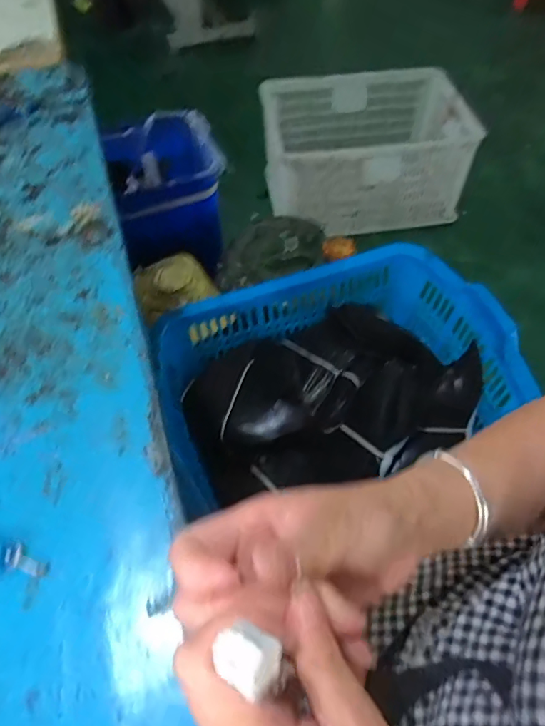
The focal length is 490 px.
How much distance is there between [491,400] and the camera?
76.0cm

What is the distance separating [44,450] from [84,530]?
0.076 meters

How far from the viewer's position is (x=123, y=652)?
322 mm

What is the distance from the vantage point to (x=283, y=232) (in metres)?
1.094

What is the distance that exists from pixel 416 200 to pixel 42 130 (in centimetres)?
127.4

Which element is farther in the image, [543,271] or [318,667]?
[543,271]

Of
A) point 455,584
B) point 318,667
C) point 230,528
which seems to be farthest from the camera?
point 455,584

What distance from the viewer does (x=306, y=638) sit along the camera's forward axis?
179 millimetres

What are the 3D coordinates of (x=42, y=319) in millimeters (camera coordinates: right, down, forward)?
(-213, -41, 471)

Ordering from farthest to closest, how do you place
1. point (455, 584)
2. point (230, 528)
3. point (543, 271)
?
point (543, 271), point (455, 584), point (230, 528)

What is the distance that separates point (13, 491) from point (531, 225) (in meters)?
1.911

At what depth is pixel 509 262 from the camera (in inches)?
62.50

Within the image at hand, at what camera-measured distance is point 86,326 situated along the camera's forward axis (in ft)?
1.514

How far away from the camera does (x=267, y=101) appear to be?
5.405 feet

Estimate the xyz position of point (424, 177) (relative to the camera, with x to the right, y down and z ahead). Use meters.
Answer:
(0.497, -0.602, 1.542)

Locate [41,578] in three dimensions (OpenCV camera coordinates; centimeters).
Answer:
(-15.5, 14.5, 34.5)

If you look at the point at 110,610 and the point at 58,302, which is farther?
the point at 58,302

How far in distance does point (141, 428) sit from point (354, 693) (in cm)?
27.2

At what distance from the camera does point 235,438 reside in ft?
2.501

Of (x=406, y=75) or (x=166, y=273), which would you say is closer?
(x=166, y=273)

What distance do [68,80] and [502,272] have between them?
1347 mm

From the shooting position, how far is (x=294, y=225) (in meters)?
1.116

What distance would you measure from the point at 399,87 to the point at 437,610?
183.0 cm
